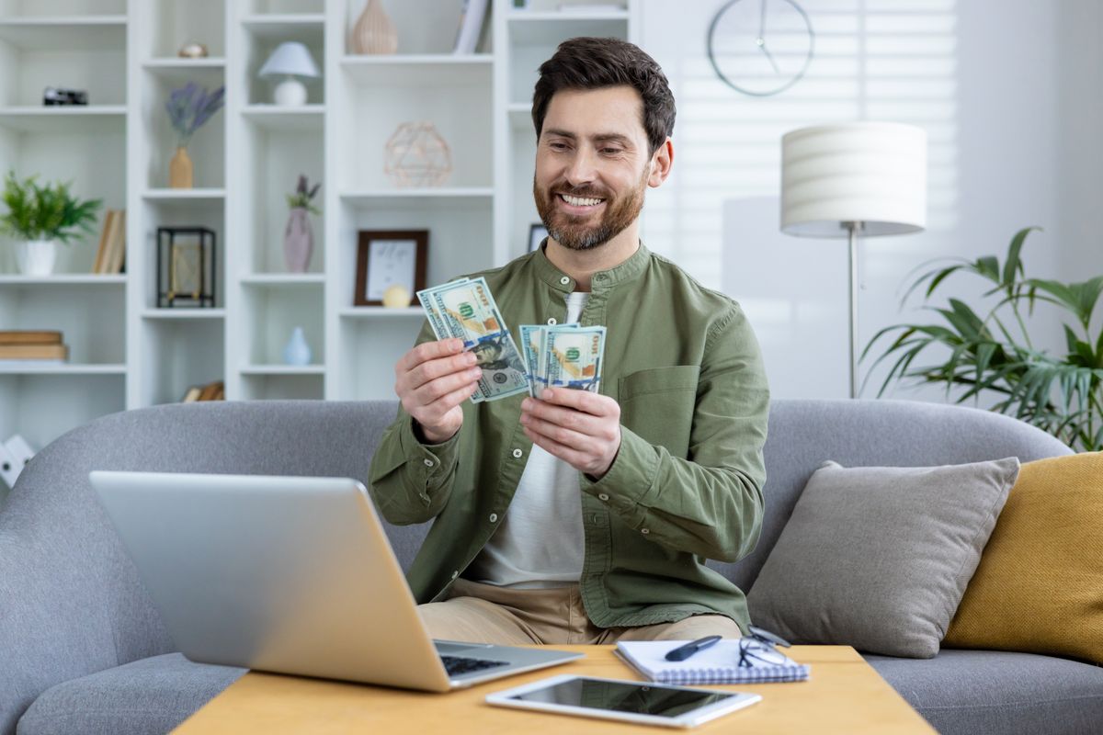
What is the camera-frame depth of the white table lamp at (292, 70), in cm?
407.0
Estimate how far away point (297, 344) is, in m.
4.12
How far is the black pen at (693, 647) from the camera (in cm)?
109.8
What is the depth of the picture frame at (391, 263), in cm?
424.6
